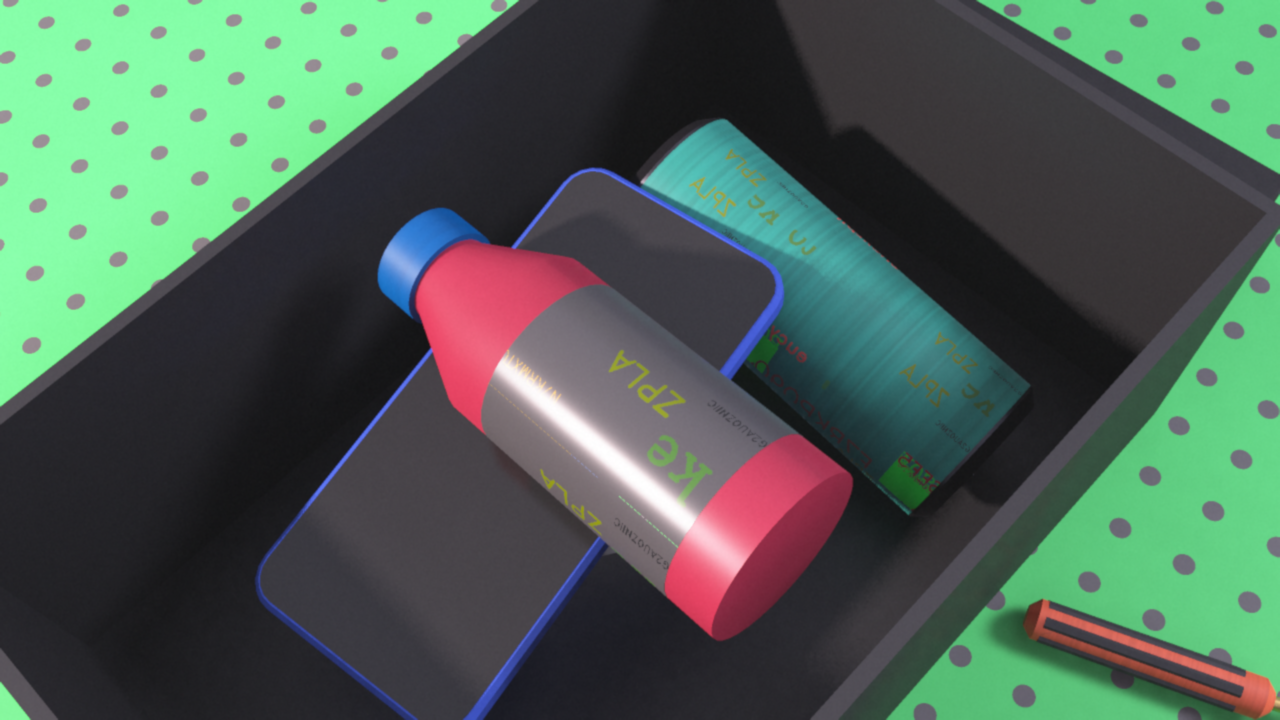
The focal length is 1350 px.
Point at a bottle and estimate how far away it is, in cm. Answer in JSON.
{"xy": [619, 420], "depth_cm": 31.6}
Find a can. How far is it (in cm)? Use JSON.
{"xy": [847, 326], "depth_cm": 39.0}
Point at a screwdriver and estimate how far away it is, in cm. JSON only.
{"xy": [1150, 659], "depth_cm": 39.9}
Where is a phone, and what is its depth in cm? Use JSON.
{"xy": [454, 516], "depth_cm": 36.9}
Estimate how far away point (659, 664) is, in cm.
41.5
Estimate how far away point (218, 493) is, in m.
0.43
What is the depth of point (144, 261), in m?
0.50
